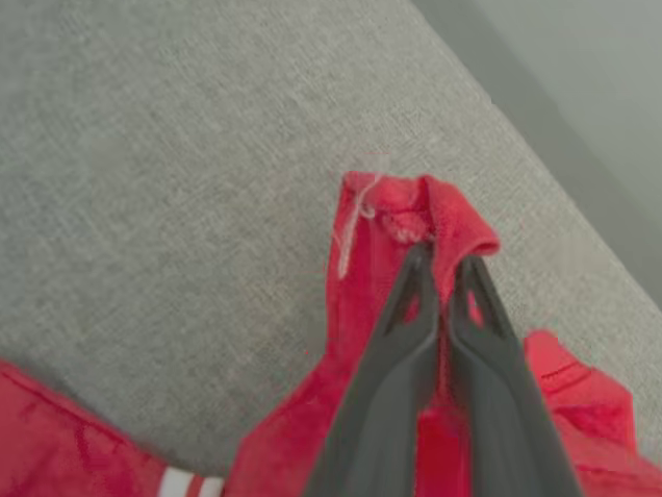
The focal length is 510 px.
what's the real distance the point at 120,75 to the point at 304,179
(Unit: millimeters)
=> Around 67 millimeters, point to point.
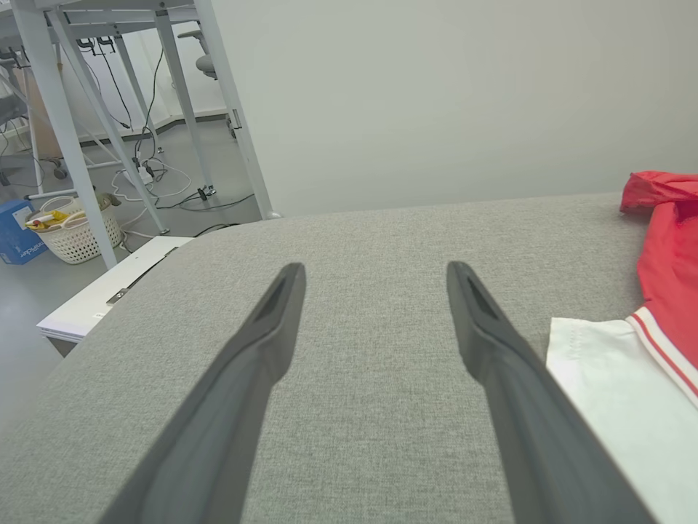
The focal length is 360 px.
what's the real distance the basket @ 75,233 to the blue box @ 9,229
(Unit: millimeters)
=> Around 306 millimeters, point to point.
